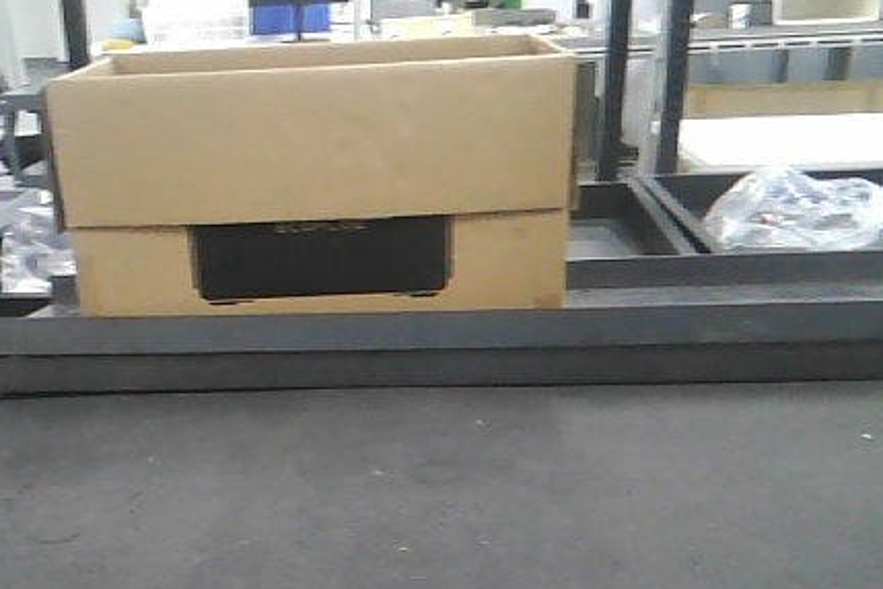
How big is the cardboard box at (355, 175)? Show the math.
Actual span: about 44.2 cm
Endpoints: (60, 183), (568, 170)
Span in pixels = sqrt((568 - 60)^2 + (183 - 170)^2) = 508 px
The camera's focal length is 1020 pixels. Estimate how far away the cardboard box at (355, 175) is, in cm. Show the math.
Depth = focal length * actual span / span in pixels = 1020 * 44.2 / 508 = 88.7 cm
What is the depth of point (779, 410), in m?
0.871
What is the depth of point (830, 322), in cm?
88.8
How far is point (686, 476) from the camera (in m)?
0.778
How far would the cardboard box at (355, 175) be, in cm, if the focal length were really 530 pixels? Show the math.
Depth = focal length * actual span / span in pixels = 530 * 44.2 / 508 = 46.1 cm
